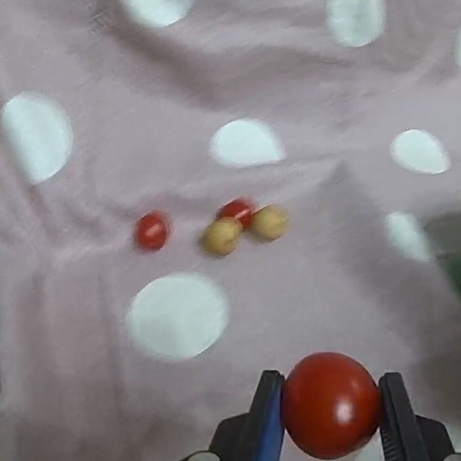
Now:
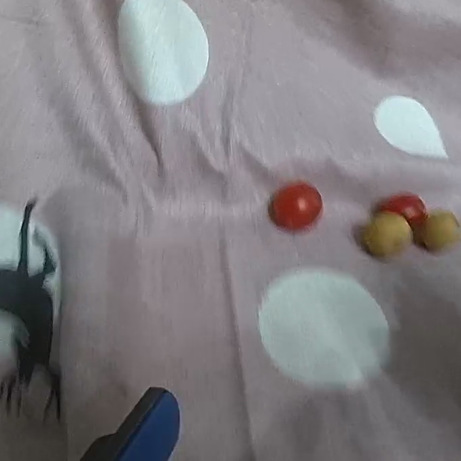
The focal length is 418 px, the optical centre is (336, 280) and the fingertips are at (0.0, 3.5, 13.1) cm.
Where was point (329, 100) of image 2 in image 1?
[169, 142]
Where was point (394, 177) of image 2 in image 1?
[228, 189]
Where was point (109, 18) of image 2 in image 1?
out of view
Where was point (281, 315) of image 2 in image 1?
[146, 314]
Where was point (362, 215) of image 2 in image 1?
[204, 226]
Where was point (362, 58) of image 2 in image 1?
[193, 99]
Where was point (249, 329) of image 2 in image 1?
[124, 328]
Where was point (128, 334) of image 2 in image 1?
[42, 346]
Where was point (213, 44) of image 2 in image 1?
[71, 126]
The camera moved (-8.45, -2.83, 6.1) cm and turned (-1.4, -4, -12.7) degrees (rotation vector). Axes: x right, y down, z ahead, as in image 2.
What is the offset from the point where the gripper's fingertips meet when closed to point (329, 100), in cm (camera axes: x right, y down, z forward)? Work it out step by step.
Same point in image 1: (169, 142)
Lens distortion: too large to triangulate
Depth by eye ≈ 26.5 cm
Right of the camera ≈ -0.5 cm
Down from the camera ≈ -12.1 cm
From the fingertips = (right, down, depth) - fingertips = (-0.5, -12.1, 26.5) - (0.0, 3.5, 13.1) = (-0.5, -15.6, 13.4) cm
Would closing now pinch that exact spot? no
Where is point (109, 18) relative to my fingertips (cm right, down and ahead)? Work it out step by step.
Same point in image 1: out of view, so can't triangulate
Depth by eye ≈ 16.9 cm
Right of the camera ≈ -12.3 cm
Down from the camera ≈ -14.2 cm
From the fingertips = (right, down, depth) - fingertips = (-12.3, -14.2, 16.9) - (0.0, 3.5, 13.1) = (-12.3, -17.7, 3.8) cm
Would closing now pinch that exact spot? no
